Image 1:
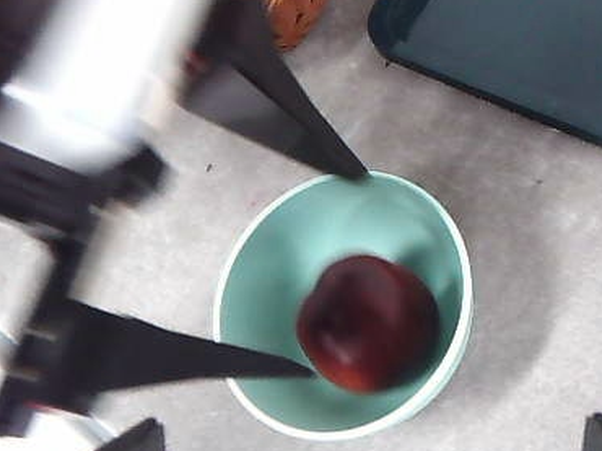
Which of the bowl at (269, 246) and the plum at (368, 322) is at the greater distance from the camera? bowl
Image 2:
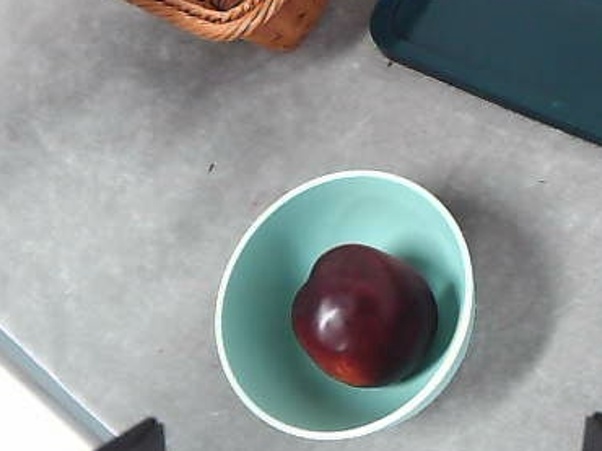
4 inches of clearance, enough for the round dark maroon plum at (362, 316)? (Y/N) Y
